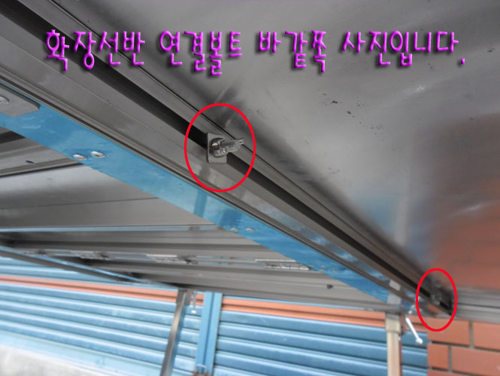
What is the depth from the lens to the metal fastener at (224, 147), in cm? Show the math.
Opposite edges: (206, 143), (243, 143)
Actual size parallel to the image plane: about 2.7 cm
Apparent size = 243 - 206 = 37 px
Focal length: about 390 px
Distance = focal length * actual size / apparent size = 390 * 2.7 / 37 = 28.5 cm
